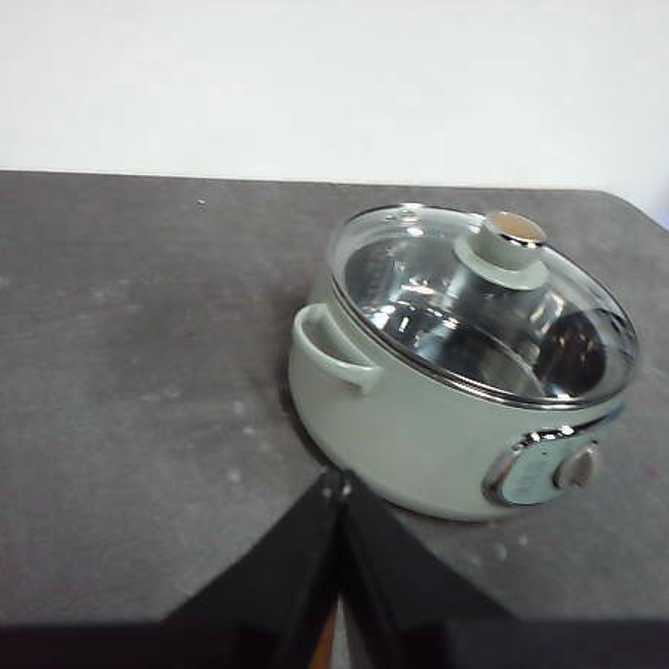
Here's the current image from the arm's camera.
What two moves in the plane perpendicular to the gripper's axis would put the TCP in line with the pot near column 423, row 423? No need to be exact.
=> Right by 5 centimetres, down by 12 centimetres.
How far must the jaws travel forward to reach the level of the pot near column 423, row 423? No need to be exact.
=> 27 centimetres.
